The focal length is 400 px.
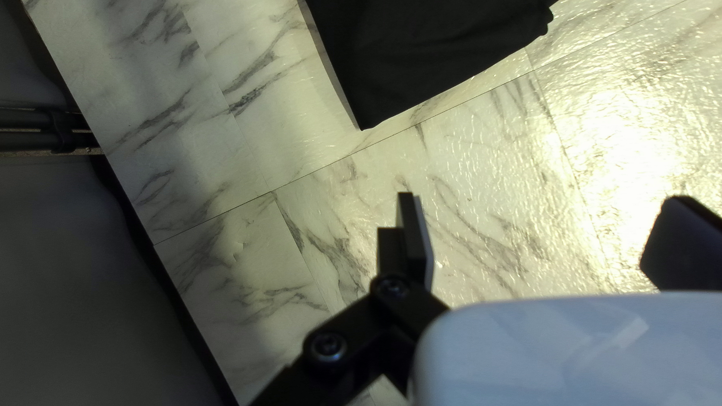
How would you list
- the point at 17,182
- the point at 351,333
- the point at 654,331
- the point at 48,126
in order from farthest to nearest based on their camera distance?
1. the point at 48,126
2. the point at 17,182
3. the point at 351,333
4. the point at 654,331

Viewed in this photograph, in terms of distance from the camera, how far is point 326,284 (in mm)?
472

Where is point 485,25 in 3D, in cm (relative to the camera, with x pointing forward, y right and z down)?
(39.2, 11.6, -17.9)

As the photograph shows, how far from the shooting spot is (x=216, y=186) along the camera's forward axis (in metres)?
0.462

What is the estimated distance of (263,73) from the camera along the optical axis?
0.440 meters

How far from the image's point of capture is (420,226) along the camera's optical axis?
0.127 m

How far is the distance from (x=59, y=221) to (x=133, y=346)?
0.147m

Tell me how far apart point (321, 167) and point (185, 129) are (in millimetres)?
156

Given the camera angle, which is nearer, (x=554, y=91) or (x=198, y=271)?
(x=554, y=91)

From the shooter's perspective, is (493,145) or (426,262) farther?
(493,145)

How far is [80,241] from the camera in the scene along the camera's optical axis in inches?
16.64

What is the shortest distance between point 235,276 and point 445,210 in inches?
9.83

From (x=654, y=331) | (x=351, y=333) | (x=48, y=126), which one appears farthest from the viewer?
(x=48, y=126)

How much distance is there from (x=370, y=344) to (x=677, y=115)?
470 millimetres

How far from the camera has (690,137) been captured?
422mm

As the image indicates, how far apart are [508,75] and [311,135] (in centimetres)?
21.5

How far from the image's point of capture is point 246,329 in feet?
1.593

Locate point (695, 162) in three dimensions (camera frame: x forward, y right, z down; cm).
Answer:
(42.5, 34.2, -5.3)

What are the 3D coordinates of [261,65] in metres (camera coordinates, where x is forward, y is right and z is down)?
(0.439, -0.108, -0.158)

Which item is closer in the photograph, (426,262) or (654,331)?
(654,331)

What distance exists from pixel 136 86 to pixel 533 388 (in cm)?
50.1

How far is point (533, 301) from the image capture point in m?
0.082

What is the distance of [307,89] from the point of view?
1.442ft
